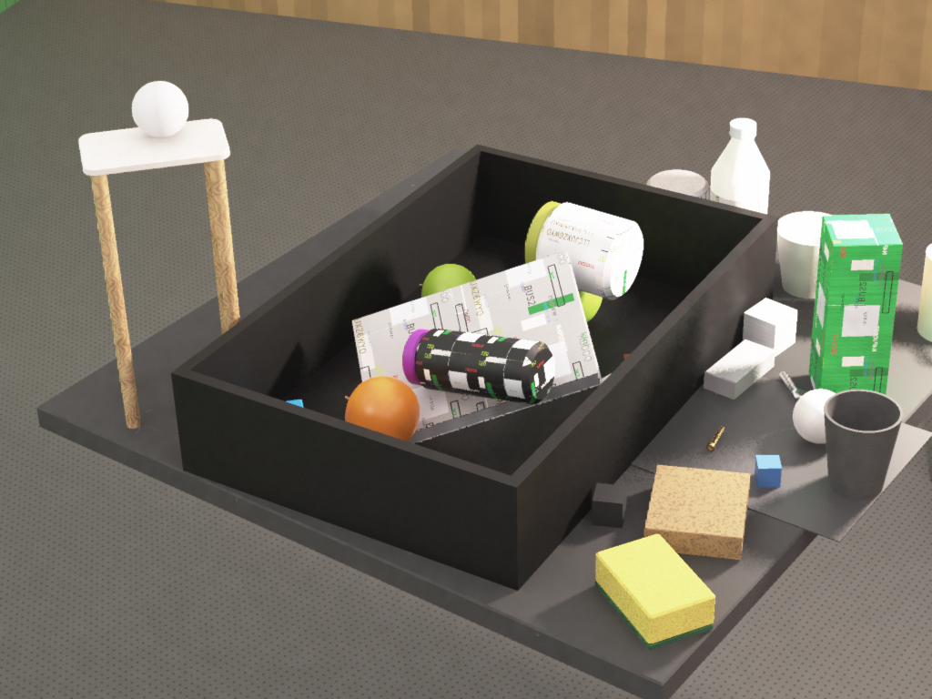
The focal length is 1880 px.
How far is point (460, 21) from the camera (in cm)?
515.2
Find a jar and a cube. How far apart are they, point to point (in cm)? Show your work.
Jar: at (479, 365), depth ≈ 187.9 cm
Cube: at (770, 325), depth ≈ 209.5 cm
Difference across the image ≈ 32.9 cm
Depth difference = 209.5 - 187.9 = 21.6 cm
Straight-line distance = √(difference across the image² + depth difference²) = √(32.9² + 21.6²) = 39.4 cm
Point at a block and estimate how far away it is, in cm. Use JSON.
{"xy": [767, 471], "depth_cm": 189.1}
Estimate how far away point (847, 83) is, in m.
4.846
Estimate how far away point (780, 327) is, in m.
2.099
